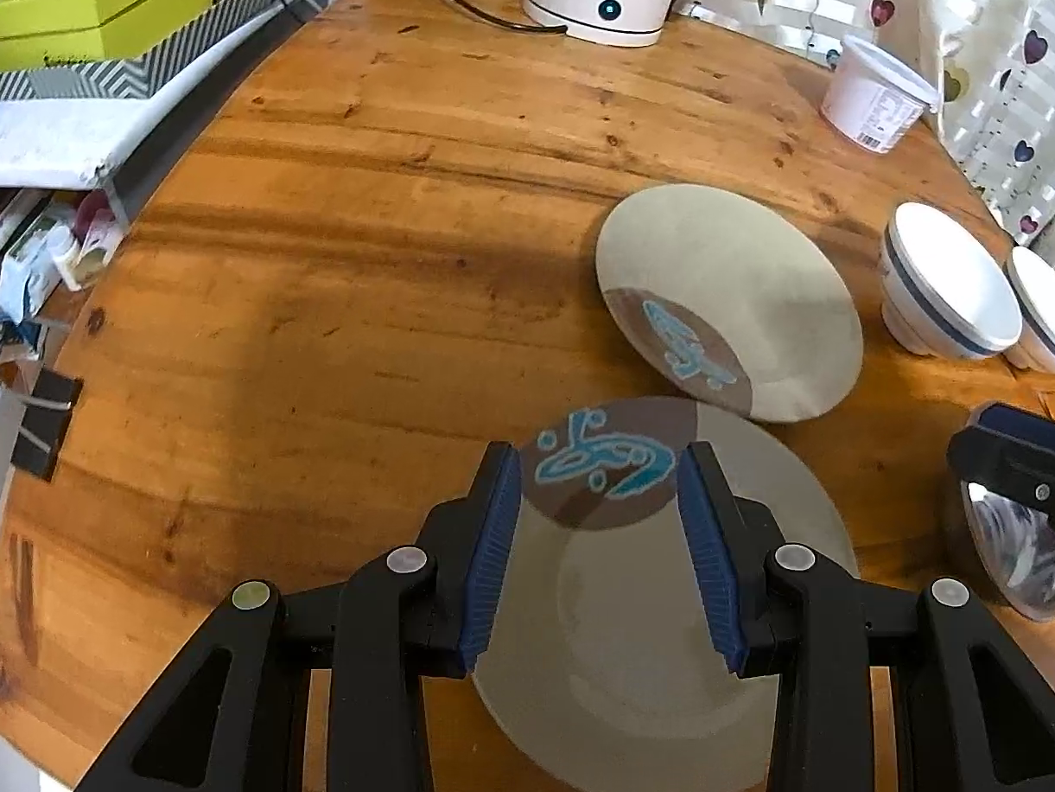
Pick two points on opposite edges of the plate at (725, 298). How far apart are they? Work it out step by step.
Actual size ≈ 14.9 cm
Edges: (616, 206), (843, 397)
Size in pixels = √((843 − 616)² + (397 − 206)²) = 297 px
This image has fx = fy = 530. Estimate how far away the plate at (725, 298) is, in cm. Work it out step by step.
Depth = focal length × actual size / size in pixels = 530 × 14.9 / 297 = 26.6 cm
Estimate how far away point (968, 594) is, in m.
0.060
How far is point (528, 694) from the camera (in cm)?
13.6
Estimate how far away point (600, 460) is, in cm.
18.5
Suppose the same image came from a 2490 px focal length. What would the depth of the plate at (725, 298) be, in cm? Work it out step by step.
Depth = focal length × actual size / size in pixels = 2490 × 14.9 / 297 = 124.9 cm
